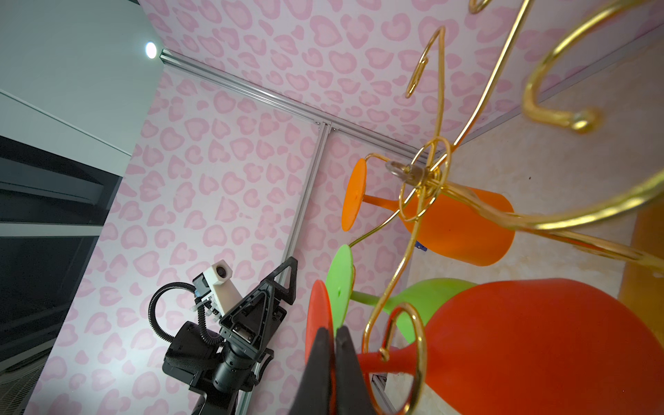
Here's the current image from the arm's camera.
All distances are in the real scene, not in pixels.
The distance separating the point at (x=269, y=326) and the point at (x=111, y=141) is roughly 2.449 m.
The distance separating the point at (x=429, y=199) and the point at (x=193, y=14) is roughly 0.745 m.
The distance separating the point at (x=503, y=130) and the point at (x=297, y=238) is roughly 0.603 m.
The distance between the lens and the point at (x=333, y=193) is 0.816 m.
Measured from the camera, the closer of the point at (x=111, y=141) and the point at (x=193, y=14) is the point at (x=193, y=14).
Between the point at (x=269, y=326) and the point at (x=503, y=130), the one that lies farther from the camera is the point at (x=503, y=130).
